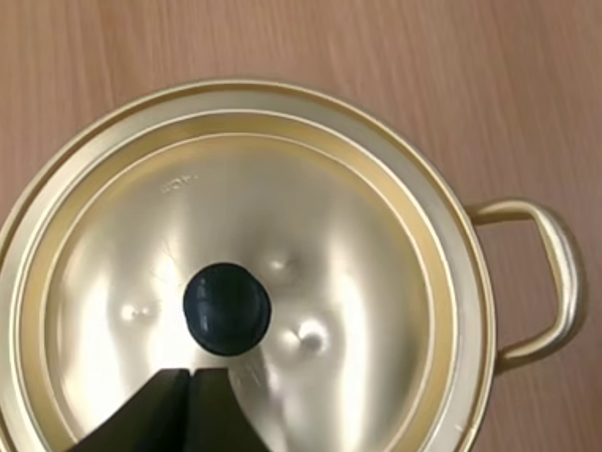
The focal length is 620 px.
Q: Is the surface at (168, 35) at less than 500 millimetres from the camera?
A: yep
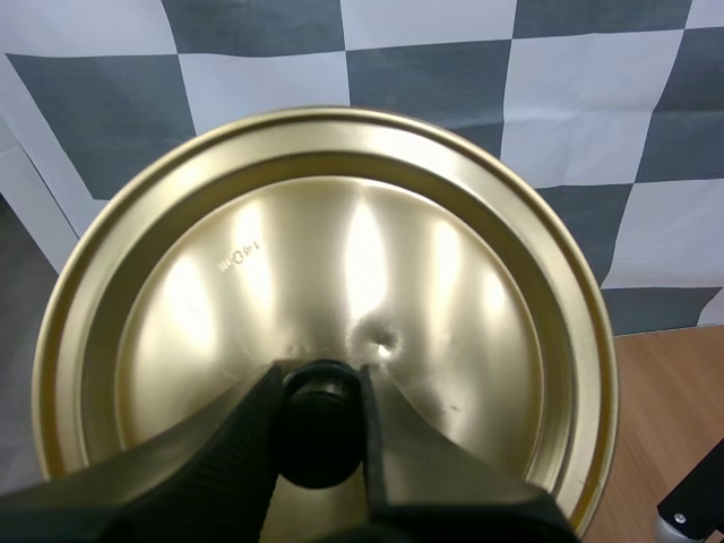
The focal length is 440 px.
Q: Is the lid at (341, 260) at less than 300 millimetres from the camera?
A: yep
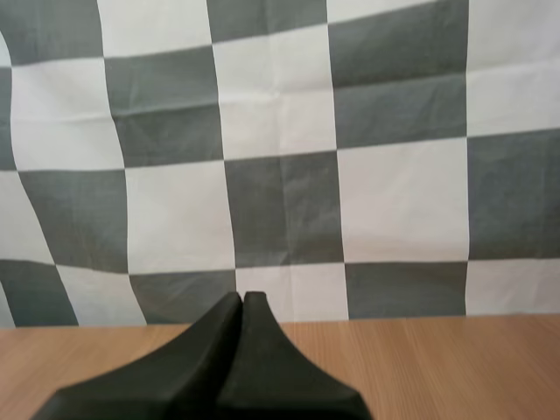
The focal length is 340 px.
Q: Is the brown wooden table at (455, 368) at less than 500 millimetres from the camera?
A: yep
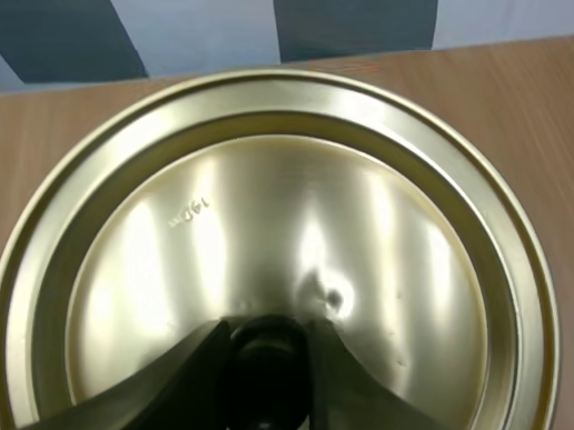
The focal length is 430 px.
Q: Is the lid at (287, 229) at less than 120 millimetres from the camera?
A: nope
